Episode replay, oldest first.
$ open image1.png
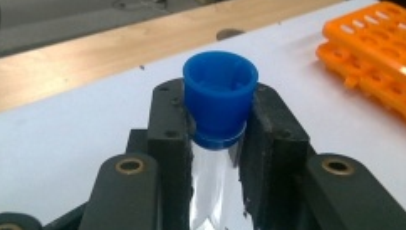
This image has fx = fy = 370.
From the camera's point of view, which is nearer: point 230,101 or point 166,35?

point 230,101

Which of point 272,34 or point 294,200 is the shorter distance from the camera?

point 294,200

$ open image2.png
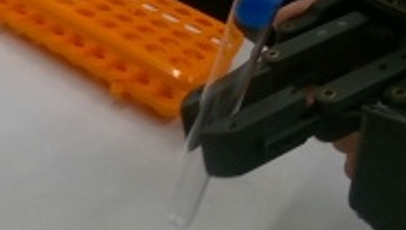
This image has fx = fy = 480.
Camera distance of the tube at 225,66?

6.6in

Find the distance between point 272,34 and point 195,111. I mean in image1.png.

14.4in

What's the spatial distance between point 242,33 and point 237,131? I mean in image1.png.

15.3in

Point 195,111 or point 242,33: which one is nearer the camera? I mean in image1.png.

point 195,111

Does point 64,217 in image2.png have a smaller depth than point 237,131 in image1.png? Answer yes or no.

no

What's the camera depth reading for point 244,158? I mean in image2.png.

6.9in

